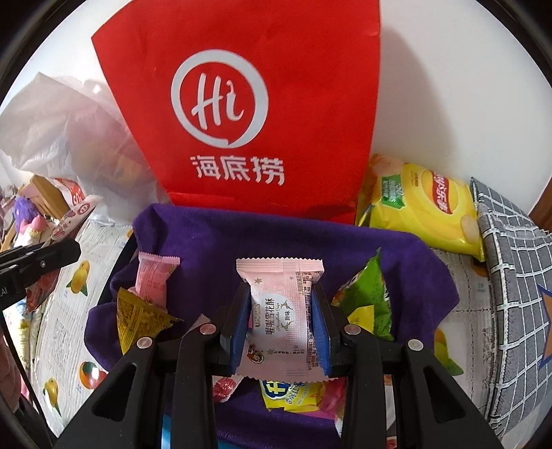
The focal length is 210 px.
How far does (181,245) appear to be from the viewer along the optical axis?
243 mm

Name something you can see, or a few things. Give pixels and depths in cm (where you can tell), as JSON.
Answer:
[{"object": "pink packet", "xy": [155, 276], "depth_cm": 19.7}, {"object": "green packet", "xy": [369, 300], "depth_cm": 13.6}, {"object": "grey checked fabric bin", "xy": [510, 276]}, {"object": "small pink-and-white nougat packet", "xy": [281, 311], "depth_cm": 10.4}, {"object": "yellow packet", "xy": [137, 317], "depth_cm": 14.7}, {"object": "yellow crisp bag", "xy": [420, 207], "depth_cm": 19.2}]

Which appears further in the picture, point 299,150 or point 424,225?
point 424,225

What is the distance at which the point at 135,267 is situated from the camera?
21.9 centimetres

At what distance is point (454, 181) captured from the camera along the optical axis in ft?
0.669

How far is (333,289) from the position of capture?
19.3 centimetres

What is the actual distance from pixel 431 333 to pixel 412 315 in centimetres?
2.6

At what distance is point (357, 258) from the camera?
203mm

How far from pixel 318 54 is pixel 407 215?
17.1 cm

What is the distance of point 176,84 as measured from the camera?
0.118 m

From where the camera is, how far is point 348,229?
19.6cm

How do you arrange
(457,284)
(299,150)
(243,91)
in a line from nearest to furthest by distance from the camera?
(243,91)
(299,150)
(457,284)

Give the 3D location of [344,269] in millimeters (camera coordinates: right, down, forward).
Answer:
(64, 34, 202)

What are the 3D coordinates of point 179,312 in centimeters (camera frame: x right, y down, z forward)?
(-10.6, 8.1, 19.5)

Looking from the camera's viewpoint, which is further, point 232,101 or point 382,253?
point 382,253

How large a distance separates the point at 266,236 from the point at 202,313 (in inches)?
4.15

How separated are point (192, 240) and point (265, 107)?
17.9 centimetres

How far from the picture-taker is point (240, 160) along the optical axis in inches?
6.72
